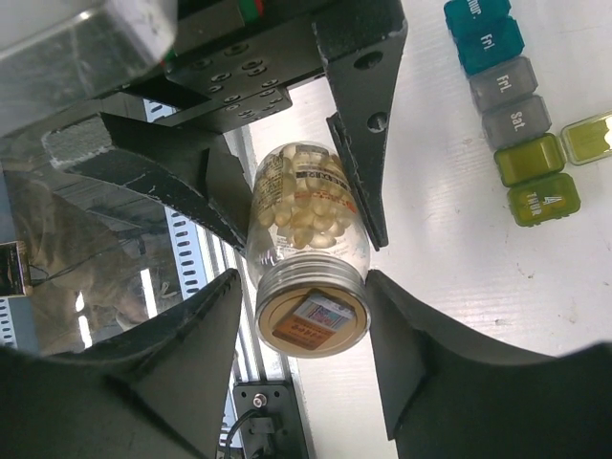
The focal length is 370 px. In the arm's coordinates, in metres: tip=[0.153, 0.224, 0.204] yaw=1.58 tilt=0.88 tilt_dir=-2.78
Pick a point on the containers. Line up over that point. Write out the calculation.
Containers: pixel (517, 105)
Spot straight below the gripper: (303, 276)
Error right in the image: about 0.092 m
Error up in the image: about 0.098 m
Image right, in the arm's axes = (cos(yaw), sin(yaw)) = (cos(1.58), sin(1.58)) = (-0.009, 1.000)
Image up, in the arm's axes = (-sin(yaw), cos(yaw)) = (-1.000, -0.009)
Move = error right * image right + error up * image up = 0.092 * (-0.009, 1.000) + 0.098 * (-1.000, -0.009) = (-0.099, 0.091) m
Target = tip + move = (0.153, 0.224) + (-0.099, 0.091) = (0.054, 0.315) m
Distance to move = sqrt((-0.099)^2 + 0.091^2) = 0.134 m
Lined up to begin with (within 0.02 m)? 0.134 >= 0.02, so no
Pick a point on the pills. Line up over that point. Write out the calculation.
Pills: pixel (306, 205)
Spot straight below the gripper: (303, 276)
Error right in the image: about 0.003 m
Error up in the image: about 0.028 m
Image right, in the arm's axes = (cos(yaw), sin(yaw)) = (cos(1.58), sin(1.58)) = (-0.009, 1.000)
Image up, in the arm's axes = (-sin(yaw), cos(yaw)) = (-1.000, -0.009)
Move = error right * image right + error up * image up = 0.003 * (-0.009, 1.000) + 0.028 * (-1.000, -0.009) = (-0.028, 0.003) m
Target = tip + move = (0.153, 0.224) + (-0.028, 0.003) = (0.125, 0.227) m
Distance to move = sqrt((-0.028)^2 + 0.003^2) = 0.028 m
Lined up to begin with (within 0.02 m)? 0.028 >= 0.02, so no
